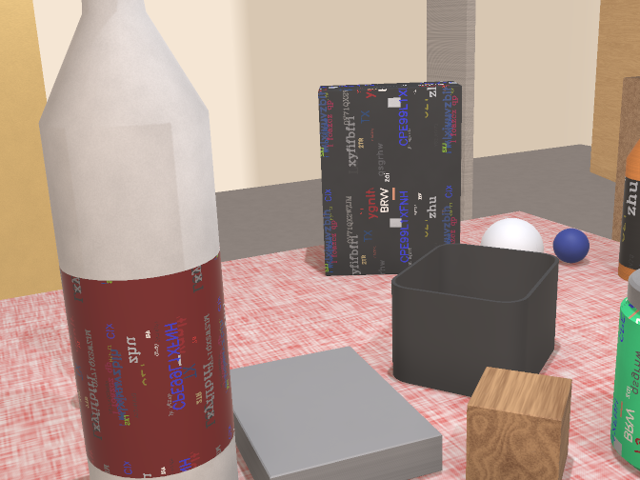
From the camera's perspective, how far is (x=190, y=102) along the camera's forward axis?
0.383 metres

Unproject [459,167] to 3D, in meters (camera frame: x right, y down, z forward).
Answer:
(0.151, -0.079, 0.807)

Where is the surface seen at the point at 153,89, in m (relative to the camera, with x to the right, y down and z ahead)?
(-0.082, -0.074, 0.368)

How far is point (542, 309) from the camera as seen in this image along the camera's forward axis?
58.3cm

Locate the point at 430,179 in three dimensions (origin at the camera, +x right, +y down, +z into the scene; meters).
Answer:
(0.120, -0.066, 0.812)

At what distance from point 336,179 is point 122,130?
0.471 meters

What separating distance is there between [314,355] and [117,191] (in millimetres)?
264

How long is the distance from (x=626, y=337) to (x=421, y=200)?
0.386 metres

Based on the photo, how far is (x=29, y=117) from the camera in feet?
8.028

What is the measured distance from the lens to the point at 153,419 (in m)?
0.402

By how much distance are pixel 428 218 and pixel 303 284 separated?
0.510 ft

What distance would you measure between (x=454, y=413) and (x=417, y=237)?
316 millimetres

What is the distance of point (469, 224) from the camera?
1.035 metres

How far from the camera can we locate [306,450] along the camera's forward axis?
455 millimetres

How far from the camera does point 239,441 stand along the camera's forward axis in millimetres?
500

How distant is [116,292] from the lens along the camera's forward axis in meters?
0.381

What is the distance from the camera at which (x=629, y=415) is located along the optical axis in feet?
1.508
